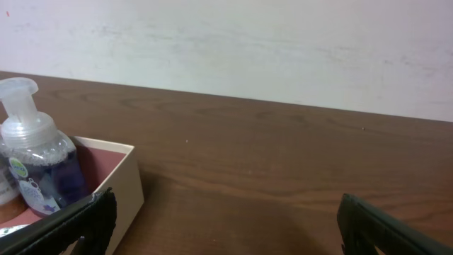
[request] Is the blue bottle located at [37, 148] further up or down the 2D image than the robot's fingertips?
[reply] up
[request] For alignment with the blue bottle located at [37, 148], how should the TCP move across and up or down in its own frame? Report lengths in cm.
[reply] left 18.3 cm, down 4.0 cm
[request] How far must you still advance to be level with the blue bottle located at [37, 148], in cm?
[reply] 11.9 cm
